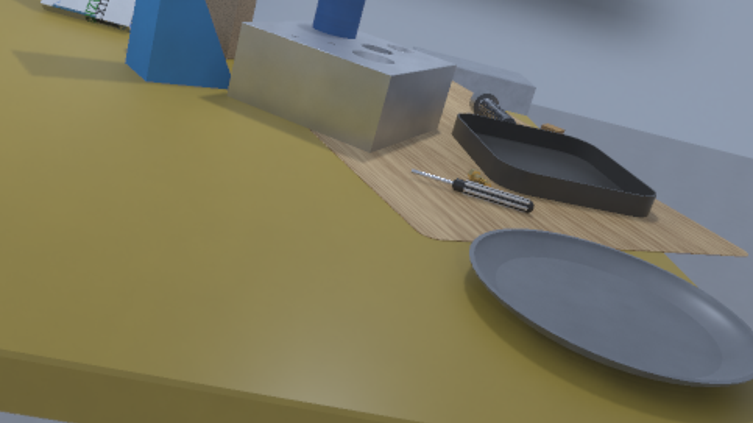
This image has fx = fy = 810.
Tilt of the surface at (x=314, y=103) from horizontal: 90°
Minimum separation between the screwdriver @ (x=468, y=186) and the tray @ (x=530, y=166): 4.4 cm
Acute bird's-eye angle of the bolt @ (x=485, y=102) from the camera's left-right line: 80°
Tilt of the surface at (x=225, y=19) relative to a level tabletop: 89°
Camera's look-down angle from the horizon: 20°
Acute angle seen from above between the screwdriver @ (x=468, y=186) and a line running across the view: 10°
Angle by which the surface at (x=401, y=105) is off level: 90°
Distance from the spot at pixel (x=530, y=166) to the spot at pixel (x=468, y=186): 16.5 cm
